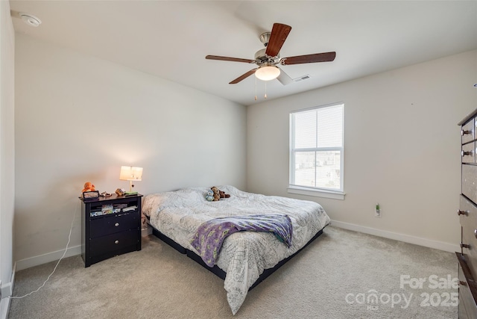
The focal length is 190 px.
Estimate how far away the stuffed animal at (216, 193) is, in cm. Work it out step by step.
Endpoints: (215, 186), (217, 200)
Actual span ≈ 26.1 cm
Span in pixels = √((217 - 215)² + (200 - 186)²) = 14 px
Distance from the camera = focal length · actual span / span in pixels = 190 · 26.1 / 14 = 354.2 cm
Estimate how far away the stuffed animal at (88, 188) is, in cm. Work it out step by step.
Endpoints: (82, 190), (95, 190)
Actual span ≈ 16.9 cm
Span in pixels = 95 - 82 = 13 px
Distance from the camera = focal length · actual span / span in pixels = 190 · 16.9 / 13 = 247.0 cm
